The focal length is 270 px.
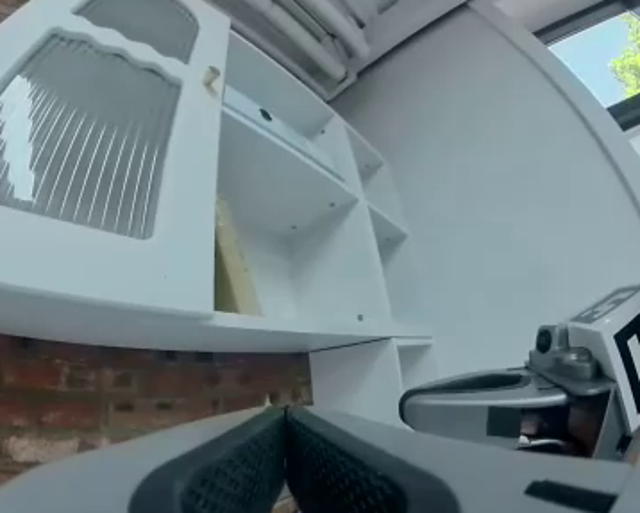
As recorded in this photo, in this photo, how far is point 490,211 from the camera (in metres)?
0.924

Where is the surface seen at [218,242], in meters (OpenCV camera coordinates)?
(-0.156, -0.024, 0.398)

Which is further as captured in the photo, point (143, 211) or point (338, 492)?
point (143, 211)

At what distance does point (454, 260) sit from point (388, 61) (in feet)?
4.097

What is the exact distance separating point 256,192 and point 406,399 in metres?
0.516

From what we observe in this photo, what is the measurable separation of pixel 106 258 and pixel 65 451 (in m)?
0.415

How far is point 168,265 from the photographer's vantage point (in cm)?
21.6

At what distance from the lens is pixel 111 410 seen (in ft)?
1.153

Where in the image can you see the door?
[79, 143]

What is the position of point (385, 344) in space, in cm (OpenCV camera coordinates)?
(14.0, 18.3, 55.0)

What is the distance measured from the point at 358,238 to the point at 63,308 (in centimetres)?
57.5

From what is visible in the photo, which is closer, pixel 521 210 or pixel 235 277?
pixel 235 277

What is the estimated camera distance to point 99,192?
0.630 feet

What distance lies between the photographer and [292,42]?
111.1cm

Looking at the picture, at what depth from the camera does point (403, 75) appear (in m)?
1.330

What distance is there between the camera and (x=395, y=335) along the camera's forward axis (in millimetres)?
555

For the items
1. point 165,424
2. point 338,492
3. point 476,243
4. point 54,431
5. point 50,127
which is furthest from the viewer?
point 476,243

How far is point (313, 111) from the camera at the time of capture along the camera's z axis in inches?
30.81
